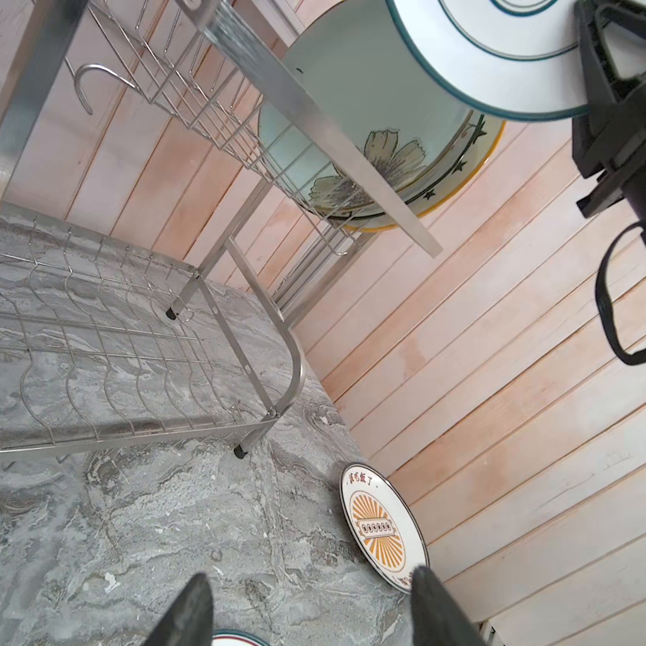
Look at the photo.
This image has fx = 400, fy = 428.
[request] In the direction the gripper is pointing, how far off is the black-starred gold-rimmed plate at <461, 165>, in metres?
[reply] around 0.301 m
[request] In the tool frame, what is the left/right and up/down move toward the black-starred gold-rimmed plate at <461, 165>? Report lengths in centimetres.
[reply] right by 12.4 cm, up by 7.5 cm
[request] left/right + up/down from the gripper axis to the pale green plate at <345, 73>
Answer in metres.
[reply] right by 0.026 m, up by 0.137 m
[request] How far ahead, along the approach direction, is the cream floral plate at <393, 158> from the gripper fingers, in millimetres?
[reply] around 275 mm
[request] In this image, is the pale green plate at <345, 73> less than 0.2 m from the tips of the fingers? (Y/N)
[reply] N
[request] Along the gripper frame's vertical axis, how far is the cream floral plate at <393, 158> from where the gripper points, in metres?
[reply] up by 0.081 m
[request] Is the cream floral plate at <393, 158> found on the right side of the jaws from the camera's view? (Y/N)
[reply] Y
